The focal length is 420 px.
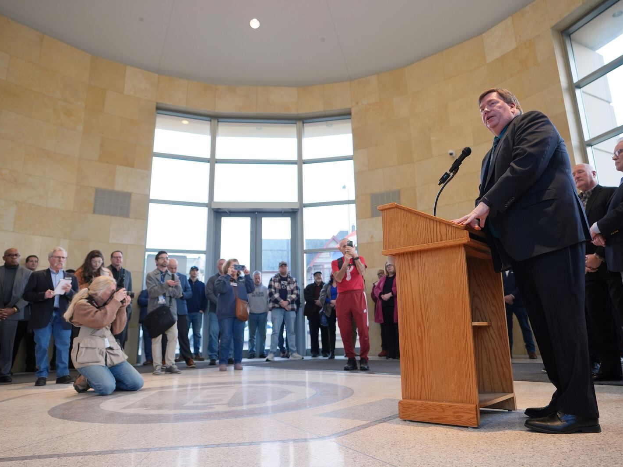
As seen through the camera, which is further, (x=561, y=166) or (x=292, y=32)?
(x=292, y=32)

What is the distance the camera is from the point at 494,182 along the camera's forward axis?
1963mm

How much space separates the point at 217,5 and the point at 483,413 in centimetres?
788

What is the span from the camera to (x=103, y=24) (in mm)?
7610

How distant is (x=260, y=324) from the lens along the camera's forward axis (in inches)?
298

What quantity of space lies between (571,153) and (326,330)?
16.5 ft

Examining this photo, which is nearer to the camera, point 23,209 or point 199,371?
point 199,371

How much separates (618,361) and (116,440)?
11.0 feet

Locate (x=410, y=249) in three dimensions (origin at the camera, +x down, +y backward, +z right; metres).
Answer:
(0.08, -2.07, 0.49)

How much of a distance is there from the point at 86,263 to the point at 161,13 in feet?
16.7

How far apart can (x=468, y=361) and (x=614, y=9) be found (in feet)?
22.6

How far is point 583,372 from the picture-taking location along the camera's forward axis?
1.57 metres

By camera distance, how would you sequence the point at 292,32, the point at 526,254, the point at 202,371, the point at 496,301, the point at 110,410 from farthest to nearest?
the point at 292,32, the point at 202,371, the point at 110,410, the point at 496,301, the point at 526,254

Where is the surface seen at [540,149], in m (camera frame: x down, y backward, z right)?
(-0.35, -1.72, 0.96)

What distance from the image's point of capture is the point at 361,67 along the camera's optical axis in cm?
875

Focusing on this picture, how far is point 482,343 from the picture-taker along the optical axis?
223 centimetres

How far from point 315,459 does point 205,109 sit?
8608 mm

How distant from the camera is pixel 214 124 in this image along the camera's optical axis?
9.23 metres

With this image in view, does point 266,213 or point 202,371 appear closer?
point 202,371

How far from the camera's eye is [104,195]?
7.81 metres

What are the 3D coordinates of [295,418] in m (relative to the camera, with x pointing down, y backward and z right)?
(0.95, -2.15, -0.08)

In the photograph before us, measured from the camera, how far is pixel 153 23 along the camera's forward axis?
780 cm

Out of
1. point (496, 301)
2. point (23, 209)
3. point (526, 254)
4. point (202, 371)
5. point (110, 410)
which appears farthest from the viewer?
point (23, 209)
